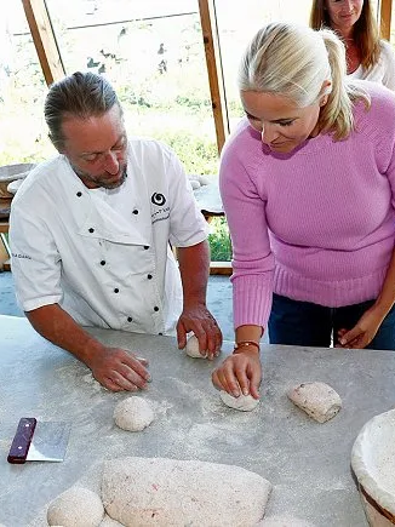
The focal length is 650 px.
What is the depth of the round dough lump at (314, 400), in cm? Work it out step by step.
Edges: (296, 385), (335, 416)
True span ≈ 11.4 cm
Apparent span = √((335 − 296)² + (416 − 385)²) = 50 px
Depth = focal length × true span / apparent span = 650 × 11.4 / 50 = 148.2 cm
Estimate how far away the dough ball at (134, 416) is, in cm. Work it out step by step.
Edges: (113, 414), (155, 414)
True span ≈ 10.0 cm
Apparent span = 155 − 113 = 42 px
Depth = focal length × true span / apparent span = 650 × 10.0 / 42 = 154.8 cm
